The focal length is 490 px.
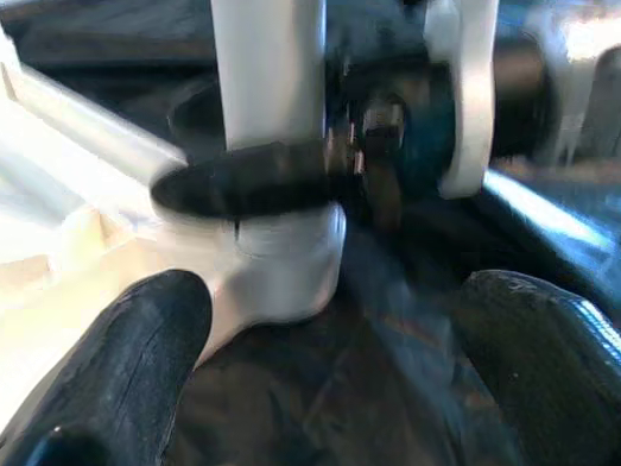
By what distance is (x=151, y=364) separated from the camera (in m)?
0.069

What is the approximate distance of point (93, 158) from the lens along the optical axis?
271mm

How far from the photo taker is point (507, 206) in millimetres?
246

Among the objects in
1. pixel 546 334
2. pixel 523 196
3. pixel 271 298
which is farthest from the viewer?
pixel 523 196

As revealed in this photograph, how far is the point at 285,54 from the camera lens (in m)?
0.157

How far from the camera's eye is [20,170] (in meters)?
0.255

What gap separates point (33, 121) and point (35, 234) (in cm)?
12.2

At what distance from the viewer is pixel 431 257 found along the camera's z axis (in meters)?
0.231

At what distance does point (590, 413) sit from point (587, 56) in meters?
0.121

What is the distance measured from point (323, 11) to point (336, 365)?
0.125m

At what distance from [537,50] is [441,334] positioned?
10.8 centimetres

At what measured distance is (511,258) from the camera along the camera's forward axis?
23.0 centimetres

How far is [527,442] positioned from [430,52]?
12.3cm

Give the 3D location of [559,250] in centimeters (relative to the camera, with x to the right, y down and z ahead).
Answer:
(11.4, 0.8, 22.6)

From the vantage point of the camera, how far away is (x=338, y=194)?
0.162 m

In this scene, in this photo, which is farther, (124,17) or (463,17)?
(124,17)

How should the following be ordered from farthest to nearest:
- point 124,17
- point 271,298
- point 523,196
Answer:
1. point 124,17
2. point 523,196
3. point 271,298

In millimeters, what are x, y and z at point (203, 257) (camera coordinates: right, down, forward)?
(-42, 10, 192)

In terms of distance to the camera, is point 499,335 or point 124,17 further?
point 124,17

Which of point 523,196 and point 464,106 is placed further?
point 523,196

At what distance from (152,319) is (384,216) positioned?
0.325 ft

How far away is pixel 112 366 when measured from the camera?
63mm

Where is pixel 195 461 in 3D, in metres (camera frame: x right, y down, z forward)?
(-0.038, 0.075, 0.156)
